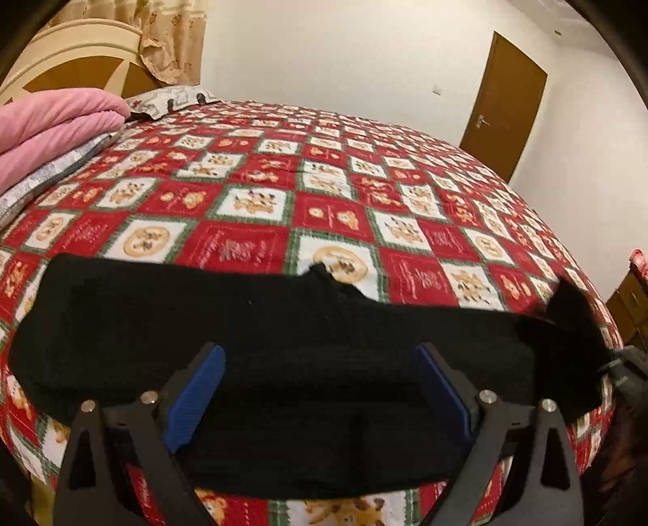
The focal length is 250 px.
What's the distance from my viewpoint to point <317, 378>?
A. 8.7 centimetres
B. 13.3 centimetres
B
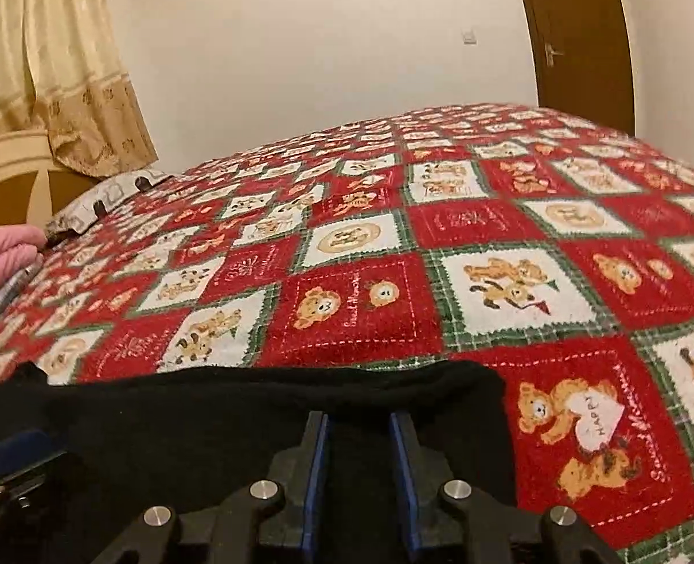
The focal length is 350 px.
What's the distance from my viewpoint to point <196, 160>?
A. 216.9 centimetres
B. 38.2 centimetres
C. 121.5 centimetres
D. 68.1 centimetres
A
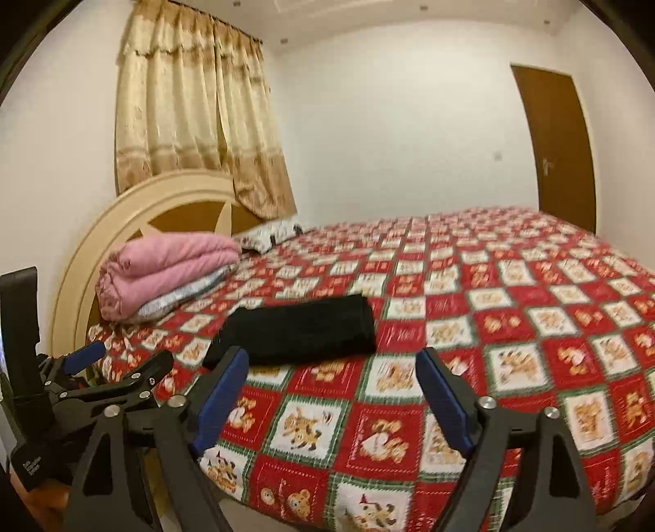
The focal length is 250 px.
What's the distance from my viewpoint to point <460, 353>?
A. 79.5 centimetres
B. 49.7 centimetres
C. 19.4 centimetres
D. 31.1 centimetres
D
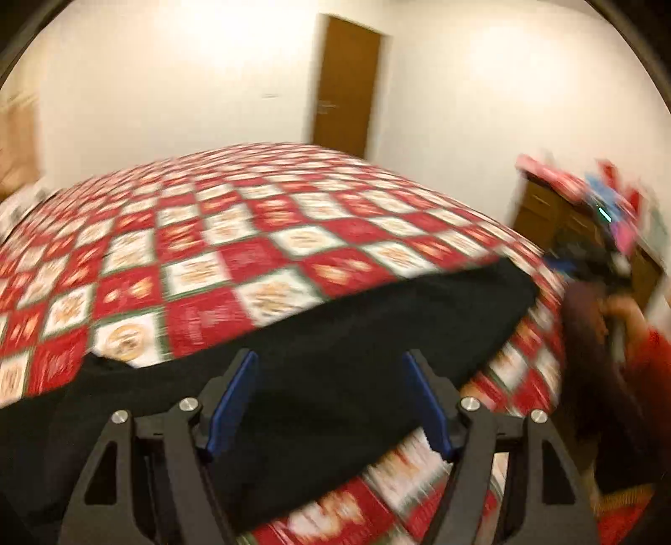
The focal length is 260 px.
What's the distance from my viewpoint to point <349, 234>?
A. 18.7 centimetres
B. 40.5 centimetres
B
